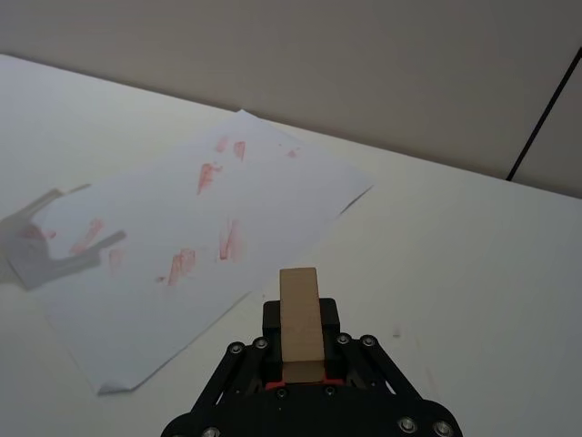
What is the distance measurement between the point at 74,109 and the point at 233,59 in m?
0.22

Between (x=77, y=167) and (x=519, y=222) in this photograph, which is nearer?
(x=519, y=222)

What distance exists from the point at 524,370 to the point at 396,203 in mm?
174

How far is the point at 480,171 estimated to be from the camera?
408 millimetres

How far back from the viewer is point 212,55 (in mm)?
441

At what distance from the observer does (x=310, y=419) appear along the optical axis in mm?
100

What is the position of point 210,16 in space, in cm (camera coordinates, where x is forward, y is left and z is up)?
(41.0, 9.5, 23.3)

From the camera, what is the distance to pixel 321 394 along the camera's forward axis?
10.9 cm

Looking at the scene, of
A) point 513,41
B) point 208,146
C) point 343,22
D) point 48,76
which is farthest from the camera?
point 48,76

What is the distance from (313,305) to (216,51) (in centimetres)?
38.5

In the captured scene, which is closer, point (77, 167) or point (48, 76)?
point (77, 167)

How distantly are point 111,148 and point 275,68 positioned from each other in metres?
0.21

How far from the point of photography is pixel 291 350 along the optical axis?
14.2 cm

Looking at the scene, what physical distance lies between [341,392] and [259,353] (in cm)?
4.2

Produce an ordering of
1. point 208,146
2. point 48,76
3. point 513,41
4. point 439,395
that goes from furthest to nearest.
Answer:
1. point 48,76
2. point 208,146
3. point 513,41
4. point 439,395

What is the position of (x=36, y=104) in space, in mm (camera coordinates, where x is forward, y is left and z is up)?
(469, 340, 152)

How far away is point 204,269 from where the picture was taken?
30.2 cm

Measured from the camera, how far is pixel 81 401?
0.23 metres

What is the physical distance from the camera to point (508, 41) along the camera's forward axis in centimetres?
32.2

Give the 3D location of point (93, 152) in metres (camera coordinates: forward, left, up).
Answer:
(0.405, 0.228, 0.075)

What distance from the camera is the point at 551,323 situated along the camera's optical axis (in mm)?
272

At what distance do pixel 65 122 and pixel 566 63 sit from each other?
0.55m
